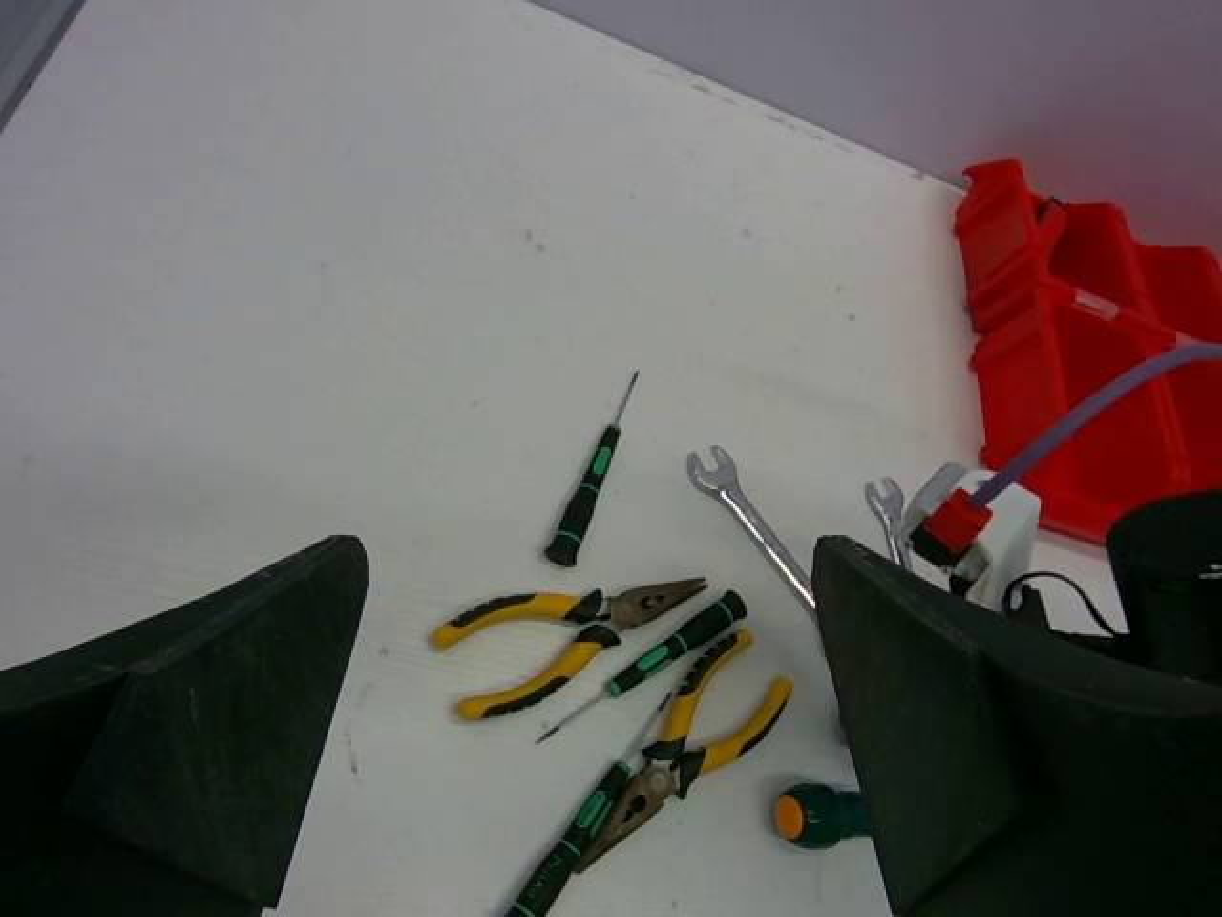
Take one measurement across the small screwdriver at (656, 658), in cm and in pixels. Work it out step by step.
True size ≈ 14.4 cm
Edge pixels: (537, 740), (742, 600)
Apparent size = √((742 - 537)² + (740 - 600)²) = 248 px
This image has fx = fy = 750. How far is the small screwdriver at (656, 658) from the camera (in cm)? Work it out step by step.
Distance = focal length × true size / apparent size = 750 × 14.4 / 248 = 43.5 cm
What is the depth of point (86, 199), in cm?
40.8
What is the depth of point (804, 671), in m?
0.46
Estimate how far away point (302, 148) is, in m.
0.47
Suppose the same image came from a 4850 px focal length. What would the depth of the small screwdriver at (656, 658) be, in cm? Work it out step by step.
Distance = focal length × true size / apparent size = 4850 × 14.4 / 248 = 281.6 cm
